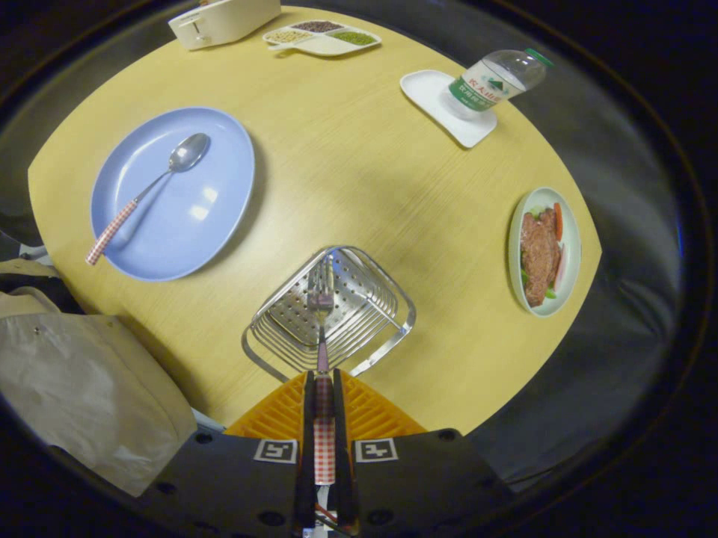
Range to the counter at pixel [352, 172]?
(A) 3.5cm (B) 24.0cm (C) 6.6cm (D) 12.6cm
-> (B)
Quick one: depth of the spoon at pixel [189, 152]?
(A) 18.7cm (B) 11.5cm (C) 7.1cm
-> (A)
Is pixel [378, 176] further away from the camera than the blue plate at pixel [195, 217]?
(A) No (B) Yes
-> (B)
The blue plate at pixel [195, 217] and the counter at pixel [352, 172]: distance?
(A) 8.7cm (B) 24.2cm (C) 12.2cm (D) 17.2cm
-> (D)
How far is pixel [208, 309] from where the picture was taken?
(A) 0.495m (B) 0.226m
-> (B)
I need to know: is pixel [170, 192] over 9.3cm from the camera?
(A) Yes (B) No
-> (A)
